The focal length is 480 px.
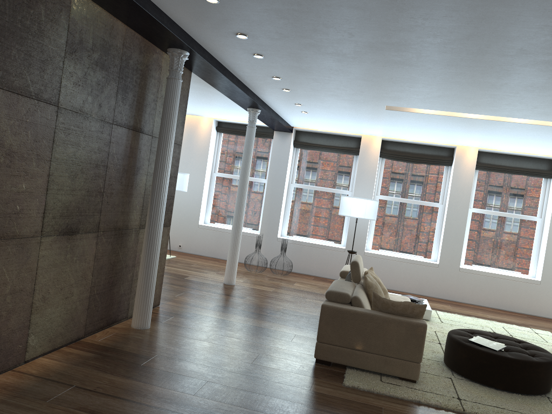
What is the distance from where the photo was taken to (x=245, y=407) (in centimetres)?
351

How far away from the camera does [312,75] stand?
18.2ft

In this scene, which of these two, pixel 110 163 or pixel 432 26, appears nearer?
pixel 432 26

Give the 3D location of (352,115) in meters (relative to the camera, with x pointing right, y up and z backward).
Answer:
(1.22, 1.46, -7.62)

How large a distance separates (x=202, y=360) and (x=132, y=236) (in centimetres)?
155

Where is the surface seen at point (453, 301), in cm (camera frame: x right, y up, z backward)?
(346, -184, -934)

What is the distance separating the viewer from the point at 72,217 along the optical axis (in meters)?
4.01

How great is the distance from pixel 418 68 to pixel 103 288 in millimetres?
3743

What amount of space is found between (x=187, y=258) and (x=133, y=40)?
598 cm

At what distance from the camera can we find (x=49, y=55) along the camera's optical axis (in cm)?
348

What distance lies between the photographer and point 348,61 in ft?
15.6

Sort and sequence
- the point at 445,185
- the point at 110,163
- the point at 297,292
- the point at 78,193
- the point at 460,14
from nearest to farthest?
the point at 460,14, the point at 78,193, the point at 110,163, the point at 297,292, the point at 445,185

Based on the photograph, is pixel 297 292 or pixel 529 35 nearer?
pixel 529 35

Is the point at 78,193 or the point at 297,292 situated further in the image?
the point at 297,292

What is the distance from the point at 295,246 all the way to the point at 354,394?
6032mm

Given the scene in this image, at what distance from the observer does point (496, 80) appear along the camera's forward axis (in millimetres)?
4686

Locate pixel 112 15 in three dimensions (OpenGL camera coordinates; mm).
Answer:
(-1398, 1637, -4084)

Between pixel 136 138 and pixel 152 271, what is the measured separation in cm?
137

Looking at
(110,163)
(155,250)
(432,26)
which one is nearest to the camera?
(432,26)

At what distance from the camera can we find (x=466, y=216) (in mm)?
9276

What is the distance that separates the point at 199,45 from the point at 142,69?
0.64 meters

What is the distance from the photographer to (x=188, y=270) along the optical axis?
8565 millimetres

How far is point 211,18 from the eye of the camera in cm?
410
